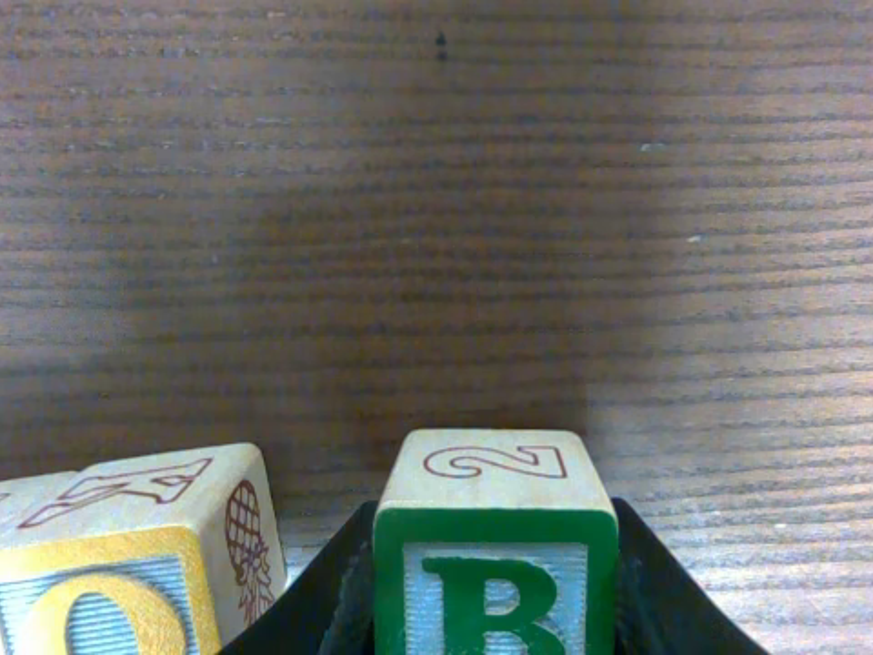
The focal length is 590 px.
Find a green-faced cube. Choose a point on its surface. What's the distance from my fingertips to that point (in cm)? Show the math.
Where the fingertips would meet: at (474, 537), depth ≈ 9.5 cm
Green-faced cube: at (495, 517), depth ≈ 7.1 cm
Ahead = object depth − fingertip depth = 7.1 − 9.5 = -2.4 cm
Right of the fingertips ≈ 0.3 cm
Down from the fingertips ≈ -1.1 cm
Total distance = √(ahead² + right² + down²) = √((-2.4)² + 0.3² + (-1.1)²) = 2.7 cm
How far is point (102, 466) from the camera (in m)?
0.10
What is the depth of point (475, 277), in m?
0.10
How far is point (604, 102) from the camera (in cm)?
9.8
